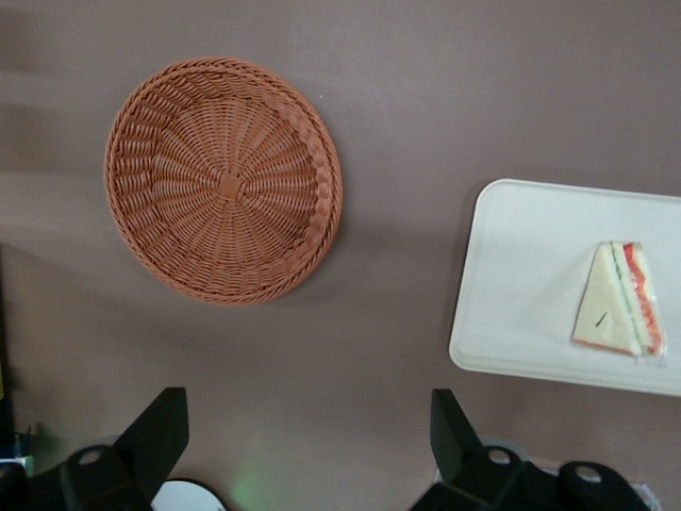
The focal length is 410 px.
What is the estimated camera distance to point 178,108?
507 millimetres

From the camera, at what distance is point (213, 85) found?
483 millimetres

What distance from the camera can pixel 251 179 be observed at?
1.713ft

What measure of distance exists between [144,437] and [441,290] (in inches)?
19.09

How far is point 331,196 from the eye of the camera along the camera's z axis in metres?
0.48

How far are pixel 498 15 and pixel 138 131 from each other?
0.44m

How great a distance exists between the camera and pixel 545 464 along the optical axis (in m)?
0.62

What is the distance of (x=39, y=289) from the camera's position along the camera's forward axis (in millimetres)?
613

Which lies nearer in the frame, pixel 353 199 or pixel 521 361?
pixel 353 199

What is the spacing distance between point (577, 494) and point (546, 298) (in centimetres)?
51.3

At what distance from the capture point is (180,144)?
523 mm

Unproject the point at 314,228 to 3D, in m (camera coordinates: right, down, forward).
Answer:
(-0.036, -0.041, 0.520)

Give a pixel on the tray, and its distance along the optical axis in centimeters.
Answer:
(511, 287), 55.1 centimeters

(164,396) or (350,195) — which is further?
(350,195)

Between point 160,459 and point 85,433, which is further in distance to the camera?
point 85,433

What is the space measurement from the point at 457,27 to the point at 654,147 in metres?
0.28

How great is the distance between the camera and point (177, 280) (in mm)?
537

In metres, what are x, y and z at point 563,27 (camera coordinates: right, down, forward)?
(0.250, -0.266, 0.466)
